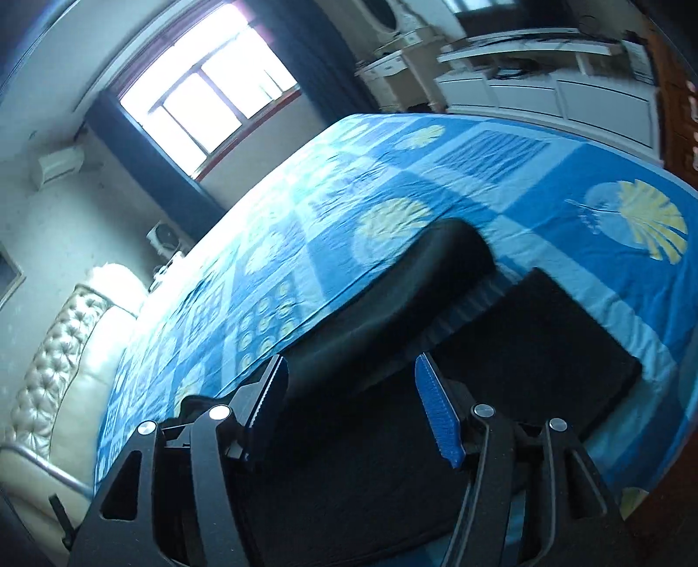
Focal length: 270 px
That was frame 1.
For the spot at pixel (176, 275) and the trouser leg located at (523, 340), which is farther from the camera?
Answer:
That's the spot at pixel (176, 275).
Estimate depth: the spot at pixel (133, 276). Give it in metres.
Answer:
Around 1.52 metres.
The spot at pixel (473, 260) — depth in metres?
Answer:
It's about 0.23 metres away.
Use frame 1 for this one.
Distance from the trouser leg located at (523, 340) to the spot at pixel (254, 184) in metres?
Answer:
It's about 2.98 metres.
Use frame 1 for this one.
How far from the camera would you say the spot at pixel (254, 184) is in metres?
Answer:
Roughly 2.61 metres.
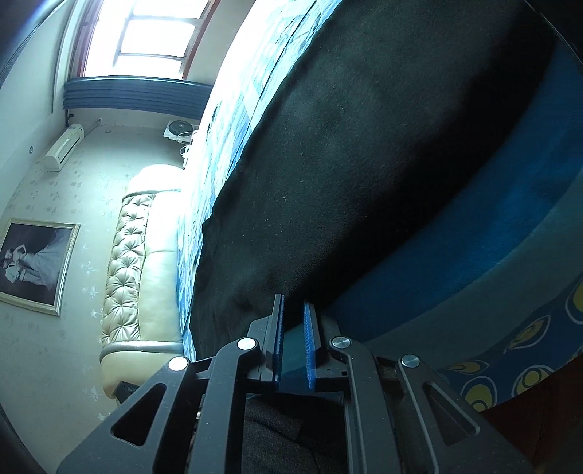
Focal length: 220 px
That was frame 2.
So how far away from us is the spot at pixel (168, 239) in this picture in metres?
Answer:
1.32 metres.
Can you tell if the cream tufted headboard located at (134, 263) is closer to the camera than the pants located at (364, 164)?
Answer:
no
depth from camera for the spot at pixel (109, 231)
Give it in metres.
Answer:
1.39 metres.
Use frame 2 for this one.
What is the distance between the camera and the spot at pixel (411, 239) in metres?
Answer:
0.09 metres.
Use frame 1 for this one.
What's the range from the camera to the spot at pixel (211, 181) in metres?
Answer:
About 2.45 metres from the camera.
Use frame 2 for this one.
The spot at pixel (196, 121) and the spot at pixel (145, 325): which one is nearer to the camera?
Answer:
The spot at pixel (145, 325), I think.
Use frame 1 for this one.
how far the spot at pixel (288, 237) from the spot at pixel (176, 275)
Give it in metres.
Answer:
Just about 1.09 metres.
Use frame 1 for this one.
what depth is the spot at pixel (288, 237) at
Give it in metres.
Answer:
Maybe 0.59 metres.
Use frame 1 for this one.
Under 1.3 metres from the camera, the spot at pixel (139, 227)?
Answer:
no
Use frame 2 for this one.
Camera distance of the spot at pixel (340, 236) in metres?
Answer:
I'd estimate 0.11 metres.
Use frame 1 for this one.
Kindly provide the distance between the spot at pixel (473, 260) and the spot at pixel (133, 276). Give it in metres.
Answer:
Close to 2.20 metres.
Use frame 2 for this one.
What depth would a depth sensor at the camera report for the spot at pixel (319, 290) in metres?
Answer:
Somewhere near 0.12 metres.
